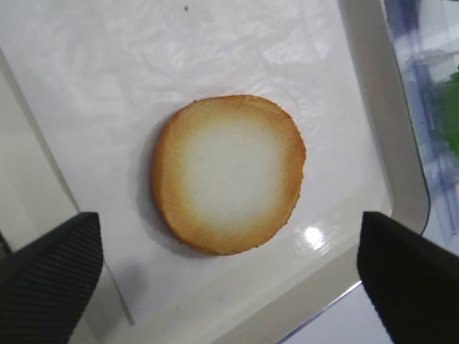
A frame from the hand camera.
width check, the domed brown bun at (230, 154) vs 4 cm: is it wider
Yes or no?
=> yes
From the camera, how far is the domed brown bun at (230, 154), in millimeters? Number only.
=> 215
